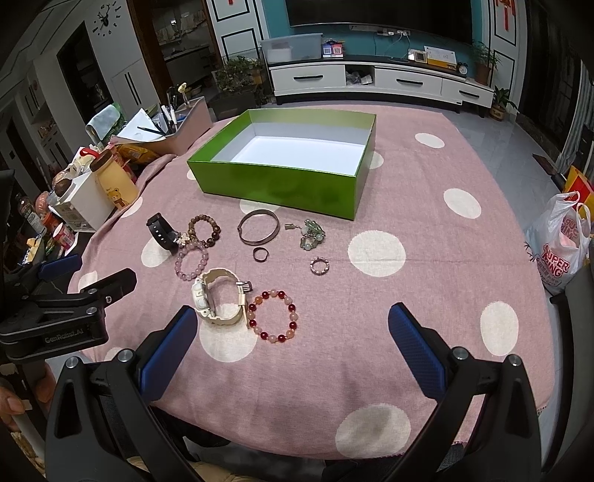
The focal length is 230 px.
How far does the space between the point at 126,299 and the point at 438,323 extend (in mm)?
420

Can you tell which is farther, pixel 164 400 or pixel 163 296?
pixel 163 296

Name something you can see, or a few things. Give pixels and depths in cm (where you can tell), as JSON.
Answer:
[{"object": "white plastic shopping bag", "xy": [559, 246]}, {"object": "green box", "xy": [281, 182], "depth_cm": 29.3}, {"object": "white watch", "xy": [215, 296], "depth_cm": 26.1}, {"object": "pink cloth", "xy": [426, 296], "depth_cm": 21.9}]

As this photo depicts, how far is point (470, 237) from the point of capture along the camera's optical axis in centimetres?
25.1

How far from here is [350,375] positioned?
187 millimetres

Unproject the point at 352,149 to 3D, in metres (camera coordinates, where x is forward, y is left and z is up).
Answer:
(0.399, -0.111, 0.172)

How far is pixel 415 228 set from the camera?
0.909 ft

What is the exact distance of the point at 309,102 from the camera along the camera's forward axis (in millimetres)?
1664

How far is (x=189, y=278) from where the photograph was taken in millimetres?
280

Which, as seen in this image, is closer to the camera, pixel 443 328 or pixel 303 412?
pixel 303 412

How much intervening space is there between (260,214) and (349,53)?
6.733 ft

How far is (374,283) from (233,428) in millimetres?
219

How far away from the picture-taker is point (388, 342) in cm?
19.9

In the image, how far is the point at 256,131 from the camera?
0.474 m

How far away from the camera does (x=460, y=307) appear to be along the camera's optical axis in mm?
201

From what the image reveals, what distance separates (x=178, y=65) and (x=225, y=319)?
3512 mm

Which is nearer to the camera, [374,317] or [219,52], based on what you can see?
[374,317]

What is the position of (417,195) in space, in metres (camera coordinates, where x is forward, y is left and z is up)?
(0.312, -0.192, 0.071)
